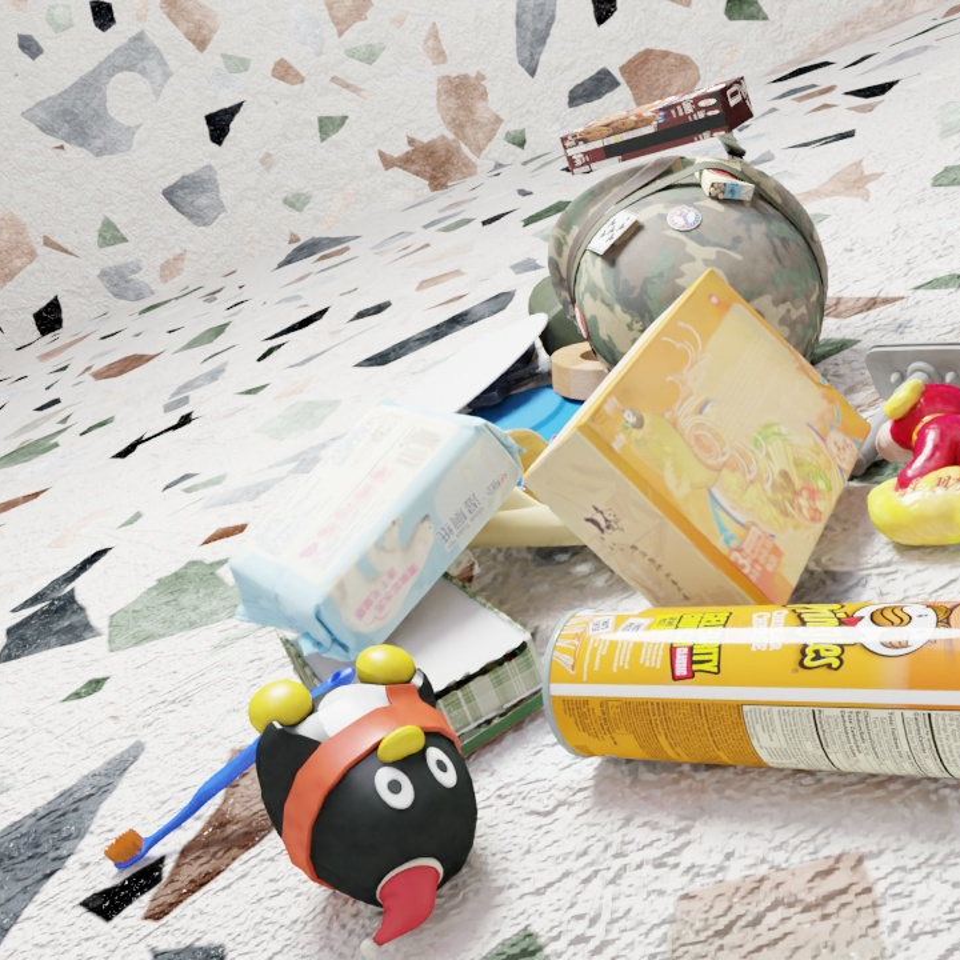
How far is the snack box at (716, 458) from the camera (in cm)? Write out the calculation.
Opposite edges: (806, 359), (615, 572)
True span across the line of sight ≈ 16.6 cm
Apparent span = √((806 - 615)² + (572 - 359)²) = 286 px
Focal length ≈ 1220 px
Depth = focal length × true span / apparent span = 1220 × 16.6 / 286 = 70.8 cm
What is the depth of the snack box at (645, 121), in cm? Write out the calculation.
Opposite edges: (564, 155), (750, 100)
True span across the line of sight ≈ 15.1 cm
Apparent span = √((750 - 564)² + (155 - 100)²) = 194 px
Depth = focal length × true span / apparent span = 1220 × 15.1 / 194 = 95.0 cm
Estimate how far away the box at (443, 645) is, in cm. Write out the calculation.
Opposite edges: (308, 688), (506, 614)
True span across the line of sight ≈ 12.8 cm
Apparent span = √((506 - 308)² + (688 - 614)²) = 211 px
Depth = focal length × true span / apparent span = 1220 × 12.8 / 211 = 74.0 cm
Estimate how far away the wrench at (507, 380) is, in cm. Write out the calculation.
Opposite edges: (470, 412), (540, 346)
True span across the line of sight ≈ 9.5 cm
Apparent span = √((540 - 470)² + (412 - 346)²) = 96 px
Depth = focal length × true span / apparent span = 1220 × 9.5 / 96 = 120.7 cm
